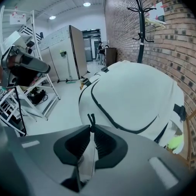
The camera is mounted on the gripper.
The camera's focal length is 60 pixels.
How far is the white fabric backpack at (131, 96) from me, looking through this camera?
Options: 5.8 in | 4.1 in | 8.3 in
5.8 in
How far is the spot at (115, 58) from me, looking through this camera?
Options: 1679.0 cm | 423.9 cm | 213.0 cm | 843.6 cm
213.0 cm
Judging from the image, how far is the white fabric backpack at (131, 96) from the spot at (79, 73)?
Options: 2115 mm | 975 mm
2115 mm
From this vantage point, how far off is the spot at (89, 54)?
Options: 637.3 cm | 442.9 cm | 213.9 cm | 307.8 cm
442.9 cm
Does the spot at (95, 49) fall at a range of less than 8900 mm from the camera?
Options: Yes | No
Yes
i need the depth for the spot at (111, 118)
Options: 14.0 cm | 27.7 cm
14.0 cm
